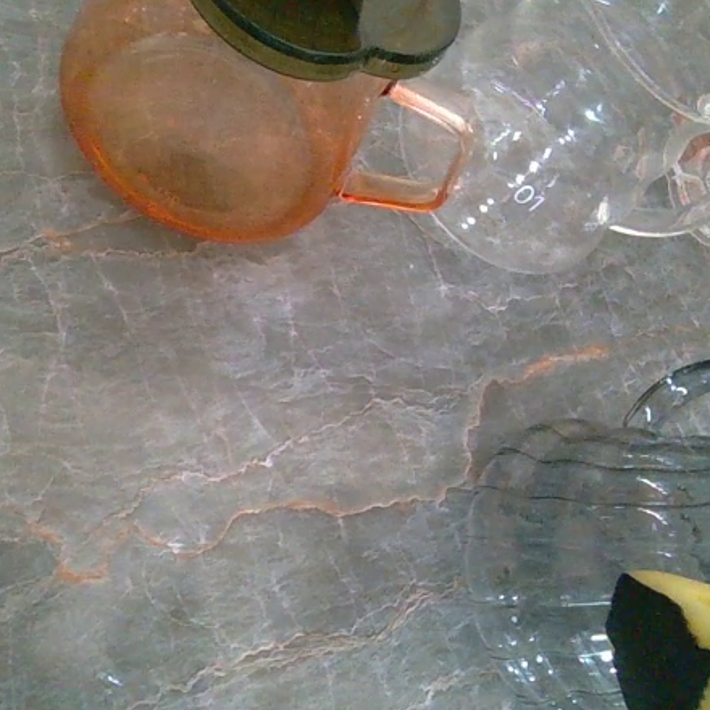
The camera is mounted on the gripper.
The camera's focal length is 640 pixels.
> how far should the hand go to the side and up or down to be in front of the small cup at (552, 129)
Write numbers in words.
ninety-six millimetres right and fifty-one millimetres up
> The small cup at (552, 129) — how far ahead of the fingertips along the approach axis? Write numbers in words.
one hundred eighty-five millimetres
